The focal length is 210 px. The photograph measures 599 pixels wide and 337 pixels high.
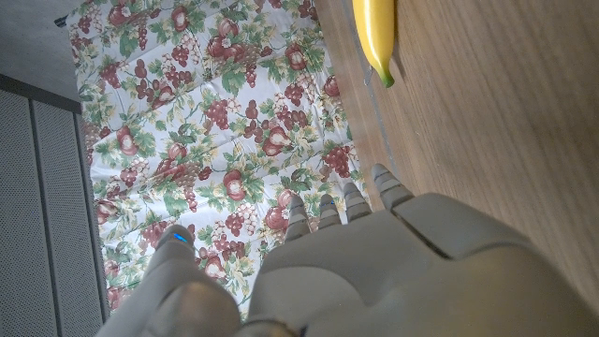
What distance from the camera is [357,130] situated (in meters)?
0.509

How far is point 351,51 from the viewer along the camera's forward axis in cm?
40.3

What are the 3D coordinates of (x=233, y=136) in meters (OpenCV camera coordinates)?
(-0.203, -0.116, 0.680)

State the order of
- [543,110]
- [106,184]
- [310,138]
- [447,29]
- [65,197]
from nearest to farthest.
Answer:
[543,110] < [447,29] < [310,138] < [106,184] < [65,197]

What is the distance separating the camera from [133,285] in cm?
64.8

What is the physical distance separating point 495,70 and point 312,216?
510 mm

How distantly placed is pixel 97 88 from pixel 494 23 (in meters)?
1.055

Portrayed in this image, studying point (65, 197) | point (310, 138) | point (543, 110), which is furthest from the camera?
point (65, 197)

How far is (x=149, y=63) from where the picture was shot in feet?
2.373

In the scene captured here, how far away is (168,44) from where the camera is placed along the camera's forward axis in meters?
0.711

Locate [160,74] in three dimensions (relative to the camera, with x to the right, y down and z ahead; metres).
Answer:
(-0.471, -0.321, 0.726)

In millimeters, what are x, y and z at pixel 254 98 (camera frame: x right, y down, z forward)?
(-134, -224, 669)

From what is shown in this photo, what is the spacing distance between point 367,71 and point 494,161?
250 mm

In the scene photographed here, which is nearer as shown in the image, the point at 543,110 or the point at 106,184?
the point at 543,110

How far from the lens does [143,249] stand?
66.2 cm

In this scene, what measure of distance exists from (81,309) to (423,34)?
179.1cm

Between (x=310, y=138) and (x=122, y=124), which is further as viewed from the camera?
(x=122, y=124)

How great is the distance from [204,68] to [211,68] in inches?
1.12

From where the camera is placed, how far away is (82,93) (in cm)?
75.3

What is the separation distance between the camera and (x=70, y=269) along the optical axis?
1144 mm

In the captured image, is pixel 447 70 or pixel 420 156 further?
pixel 420 156

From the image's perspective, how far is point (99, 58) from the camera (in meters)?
0.754

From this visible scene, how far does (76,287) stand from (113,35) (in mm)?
1233
